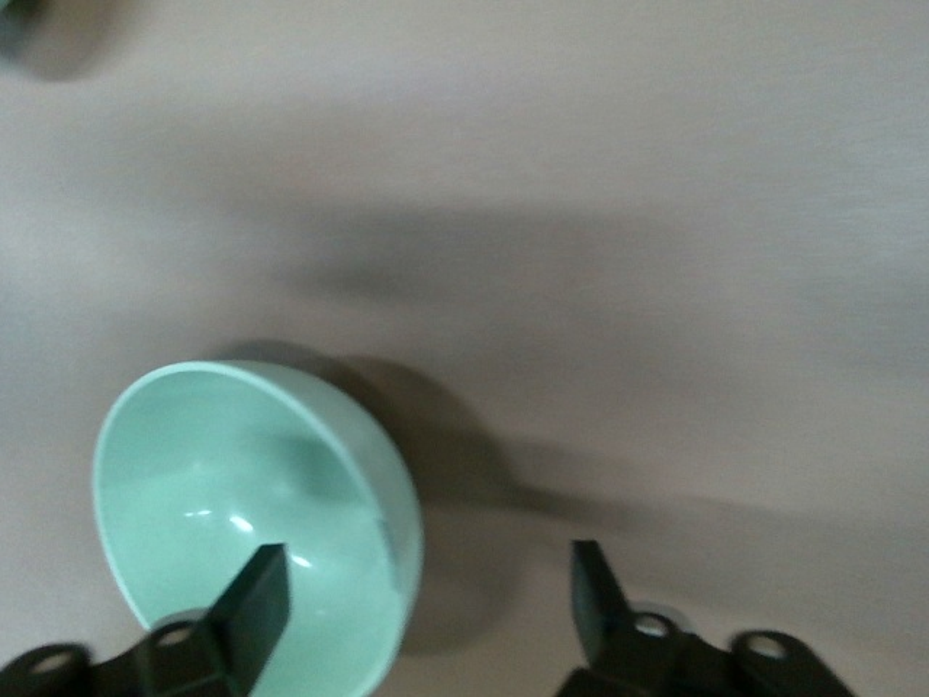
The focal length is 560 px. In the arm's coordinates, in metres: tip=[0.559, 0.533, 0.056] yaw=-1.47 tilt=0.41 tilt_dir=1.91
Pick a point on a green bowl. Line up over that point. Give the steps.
Green bowl: at (224, 458)
Where the gripper would land: (499, 473)
Offset right in the image ≈ -0.117 m
Offset up in the image ≈ -0.001 m
Image right, in the arm's axes = (cos(yaw), sin(yaw)) = (cos(-1.47), sin(-1.47)) = (0.101, -0.995)
Image up, in the arm's axes = (-sin(yaw), cos(yaw)) = (0.995, 0.101)
Move = offset right × image right + offset up × image up = -0.117 × (0.101, -0.995) + (-0.001) × (0.995, 0.101) = (-0.013, 0.116) m
Goal = tip + move = (0.559, 0.533) + (-0.013, 0.116) = (0.546, 0.649) m
Length of the move = √((-0.013)² + 0.116²) = 0.117 m
Lined up to begin with (within 0.02 m)? 0.117 ≥ 0.02, so no
